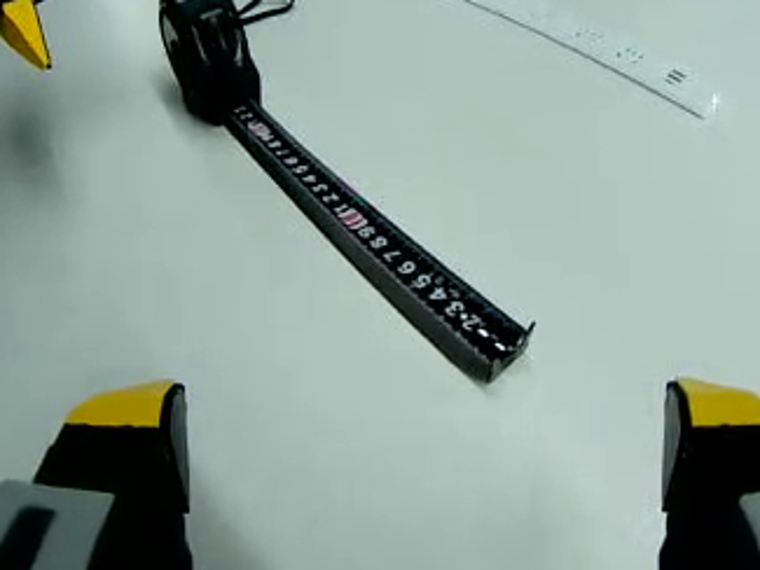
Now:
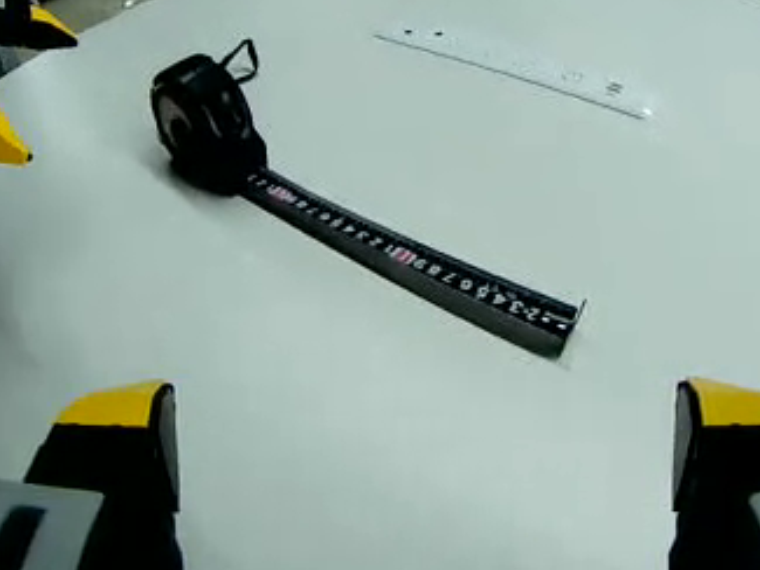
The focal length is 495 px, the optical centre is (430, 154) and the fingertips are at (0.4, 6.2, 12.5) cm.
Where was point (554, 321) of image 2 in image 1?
[493, 338]
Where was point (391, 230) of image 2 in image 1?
[351, 187]
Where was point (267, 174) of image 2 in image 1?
[255, 108]
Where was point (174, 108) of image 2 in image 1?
[171, 28]
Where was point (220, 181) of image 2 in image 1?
[211, 108]
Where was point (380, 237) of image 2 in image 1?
[337, 193]
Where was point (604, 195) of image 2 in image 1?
[621, 195]
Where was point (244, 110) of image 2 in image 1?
[237, 38]
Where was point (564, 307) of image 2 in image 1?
[510, 324]
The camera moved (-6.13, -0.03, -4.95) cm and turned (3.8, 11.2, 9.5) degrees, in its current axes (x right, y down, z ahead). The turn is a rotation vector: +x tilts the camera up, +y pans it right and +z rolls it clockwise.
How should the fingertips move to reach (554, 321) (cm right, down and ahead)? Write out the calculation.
Match in image 1: (493, 338)
Lens distortion: small
Corrected for the turn = (493, 338) rotated by (-3.8, -11.2, -9.5) degrees = (429, 369)
Shift in x = 429 - 554 = -125 px
Pixels from centre = 429 - 430 = -1 px
Depth = (focal length × move right - pixels from centre × move ahead) / shift = (495 × (-6.13) - (-1) × (-4.95)) / (-125) = (-3034.35 - 4.95) / (-125) = -3039.3 / (-125) = 24.3 cm
Right of the camera ≈ 6.5 cm
Down from the camera ≈ 8.7 cm
From the fingertips = (right, down, depth) - fingertips = (6.5, 8.7, 24.3) - (0.4, 6.2, 12.5) = (6.1, 2.5, 11.8) cm
Between the fingers? no
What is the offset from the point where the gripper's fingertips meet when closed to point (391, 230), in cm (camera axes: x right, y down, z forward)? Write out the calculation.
Match in image 1: (351, 187)
Lens distortion: small
Corrected for the turn = (351, 187) rotated by (-3.8, -11.2, -9.5) degrees = (257, 244)
Shift in x = 257 - 391 = -134 px
Pixels from centre = 257 - 430 = -173 px
Depth = (focal length × move right - pixels from centre × move ahead) / shift = (495 × (-6.13) - (-173) × (-4.95)) / (-134) = (-3034.35 - 856.35) / (-134) = -3890.7 / (-134) = 29.0 cm
Right of the camera = (x - centre x) × depth / focal length = (391 - 430) × 29.0 / 495 = -2.3 cm
Down from the camera = (y - centre y) × depth / focal length = (230 - 154) × 29.0 / 495 = 4.5 cm
From the fingertips = (right, down, depth) - fingertips = (-2.3, 4.5, 29.0) - (0.4, 6.2, 12.5) = (-2.7, -1.7, 16.5) cm
Between the fingers? no
